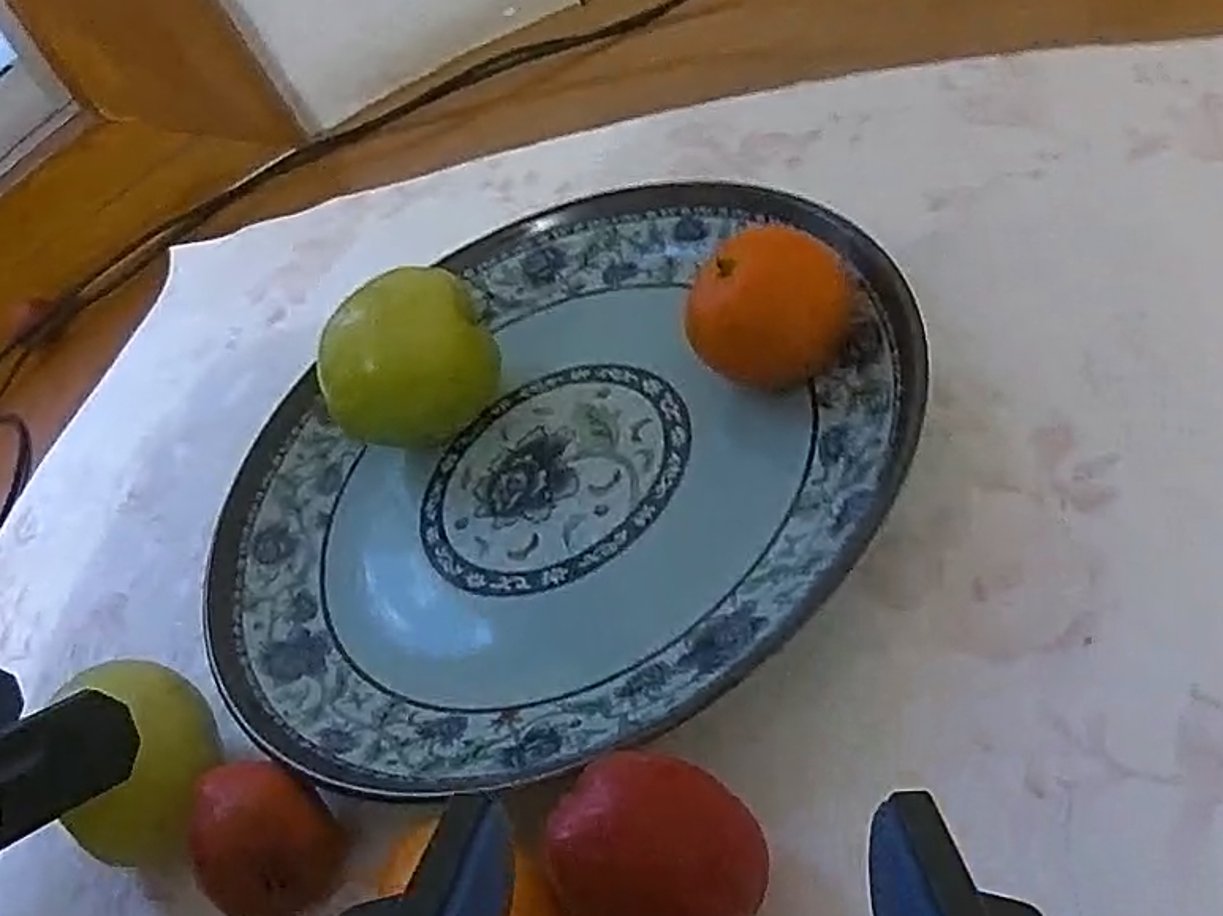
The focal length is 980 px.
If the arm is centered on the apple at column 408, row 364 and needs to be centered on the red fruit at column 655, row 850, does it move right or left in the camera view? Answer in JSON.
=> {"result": "right"}
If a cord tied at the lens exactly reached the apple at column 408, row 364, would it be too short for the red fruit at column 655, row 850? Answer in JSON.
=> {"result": "no"}
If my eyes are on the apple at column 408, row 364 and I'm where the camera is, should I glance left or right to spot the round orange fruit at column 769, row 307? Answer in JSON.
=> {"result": "right"}
